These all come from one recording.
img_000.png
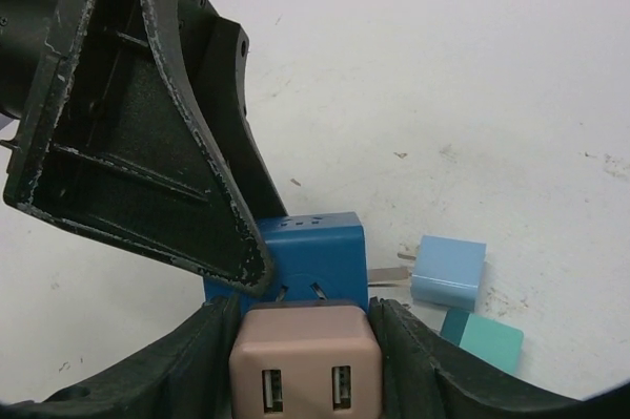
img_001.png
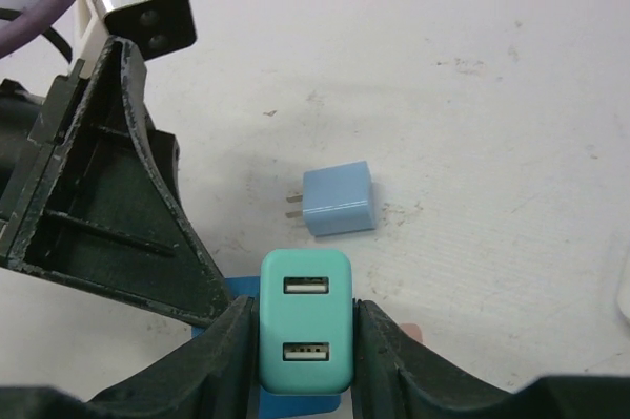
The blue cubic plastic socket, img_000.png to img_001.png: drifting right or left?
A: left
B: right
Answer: A
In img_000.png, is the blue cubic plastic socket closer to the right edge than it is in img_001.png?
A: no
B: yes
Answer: B
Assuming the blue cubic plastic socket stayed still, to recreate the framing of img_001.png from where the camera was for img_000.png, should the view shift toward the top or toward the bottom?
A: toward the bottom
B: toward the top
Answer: A
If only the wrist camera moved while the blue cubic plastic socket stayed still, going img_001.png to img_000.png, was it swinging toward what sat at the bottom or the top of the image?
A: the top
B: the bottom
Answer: A
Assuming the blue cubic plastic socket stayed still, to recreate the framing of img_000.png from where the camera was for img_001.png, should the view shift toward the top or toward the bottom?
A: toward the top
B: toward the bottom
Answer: A
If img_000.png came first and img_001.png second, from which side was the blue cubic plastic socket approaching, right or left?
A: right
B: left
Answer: A
